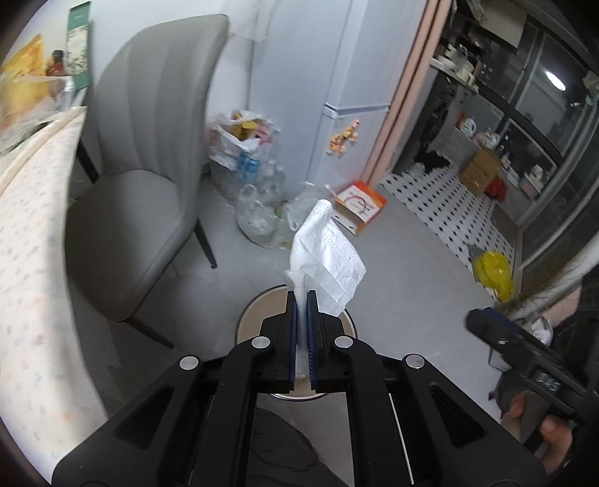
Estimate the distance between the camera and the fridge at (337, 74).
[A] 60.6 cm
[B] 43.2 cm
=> A
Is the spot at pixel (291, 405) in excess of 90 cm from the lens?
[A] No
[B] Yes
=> A
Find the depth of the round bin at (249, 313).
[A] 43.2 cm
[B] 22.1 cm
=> A
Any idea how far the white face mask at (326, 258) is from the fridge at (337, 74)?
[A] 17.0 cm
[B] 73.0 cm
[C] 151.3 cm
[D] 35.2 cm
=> B
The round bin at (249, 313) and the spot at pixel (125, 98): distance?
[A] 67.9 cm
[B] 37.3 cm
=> A
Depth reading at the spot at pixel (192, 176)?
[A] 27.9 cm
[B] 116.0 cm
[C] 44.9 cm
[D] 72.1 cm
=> C
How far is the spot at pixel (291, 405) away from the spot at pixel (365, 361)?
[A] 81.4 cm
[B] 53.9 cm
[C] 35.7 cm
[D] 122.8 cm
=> A
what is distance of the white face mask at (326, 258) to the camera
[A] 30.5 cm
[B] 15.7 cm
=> B
